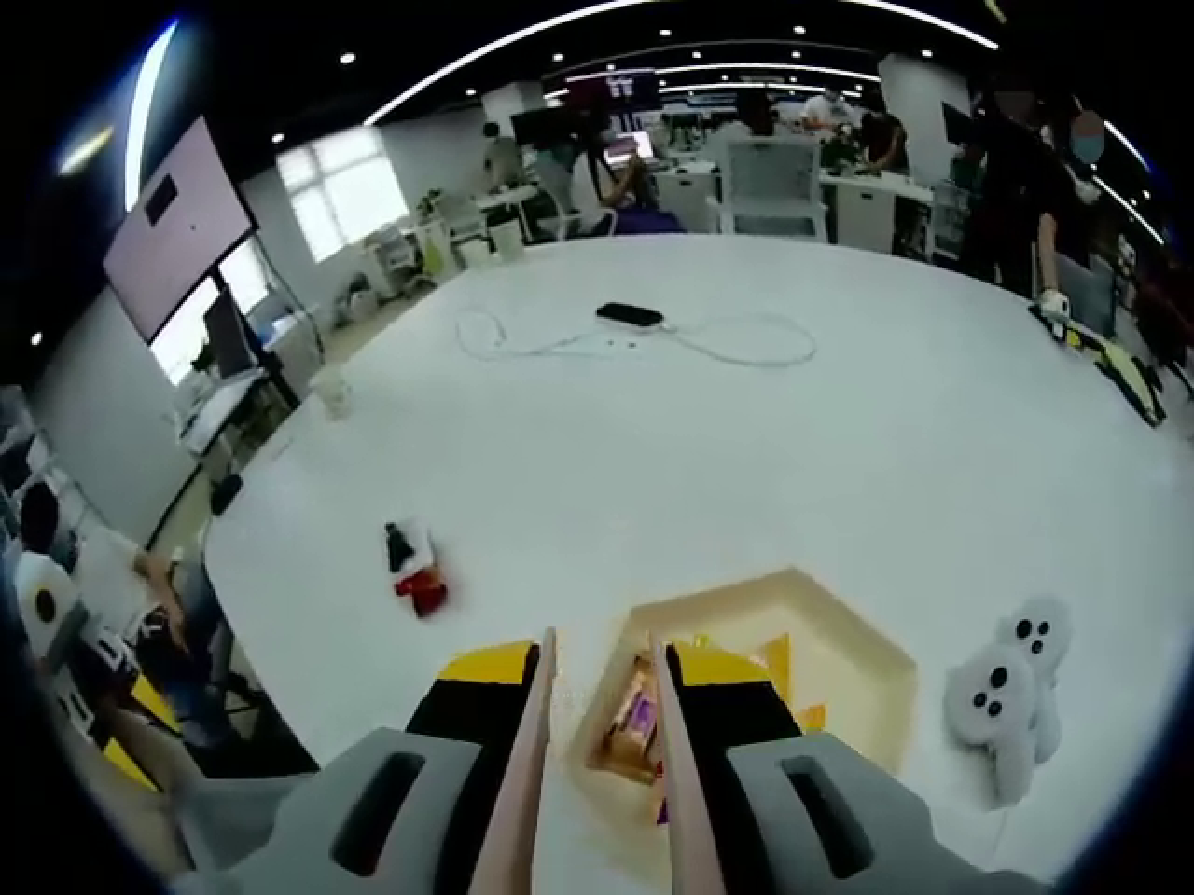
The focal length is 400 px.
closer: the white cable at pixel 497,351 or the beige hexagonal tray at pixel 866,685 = beige hexagonal tray
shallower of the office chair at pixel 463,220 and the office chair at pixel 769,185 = office chair at pixel 769,185
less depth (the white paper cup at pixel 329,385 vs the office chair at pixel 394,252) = white paper cup
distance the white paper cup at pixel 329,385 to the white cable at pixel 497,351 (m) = 0.306
